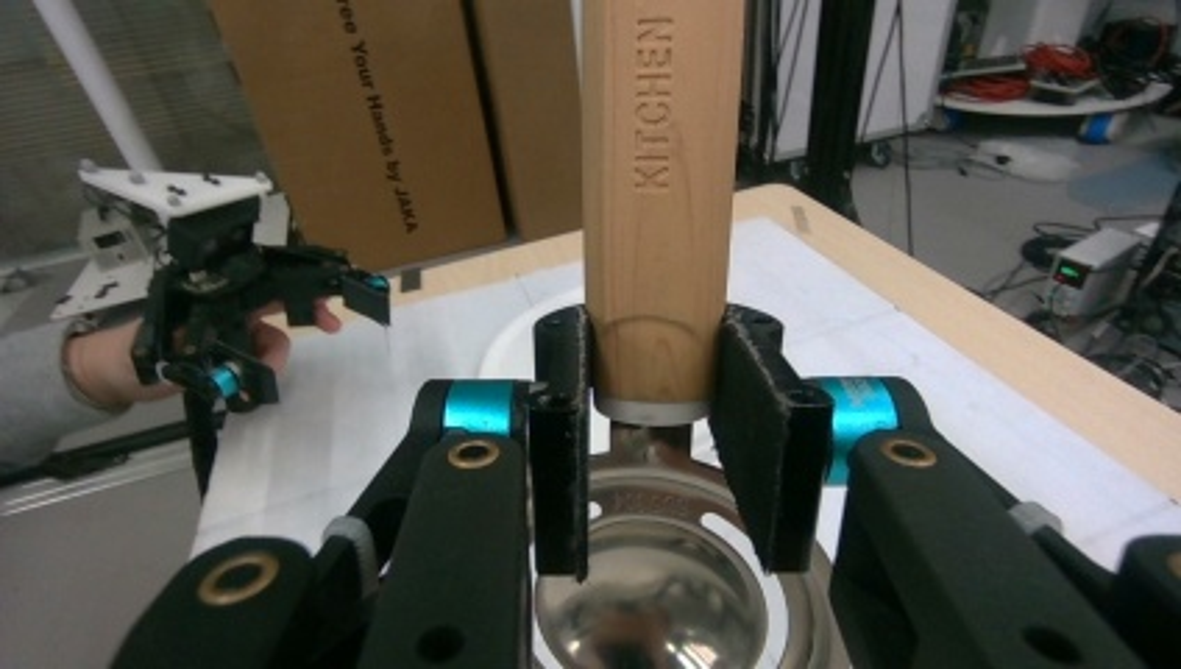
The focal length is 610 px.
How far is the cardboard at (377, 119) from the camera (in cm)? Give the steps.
Actual span ≈ 61.7 cm
Opposite edges: (265, 142), (479, 99)
Span in pixels = sqrt((479 - 265)^2 + (142 - 99)^2) = 218 px
Distance from the camera = focal length * actual span / span in pixels = 610 * 61.7 / 218 = 172.6 cm
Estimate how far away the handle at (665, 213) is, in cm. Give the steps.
Actual span ≈ 2.3 cm
Opposite edges: (586, 213), (731, 213)
Span in pixels = 731 - 586 = 145 px
Distance from the camera = focal length * actual span / span in pixels = 610 * 2.3 / 145 = 9.7 cm
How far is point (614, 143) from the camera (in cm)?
9.3
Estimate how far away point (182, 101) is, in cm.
230.5
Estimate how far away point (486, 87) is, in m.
1.845
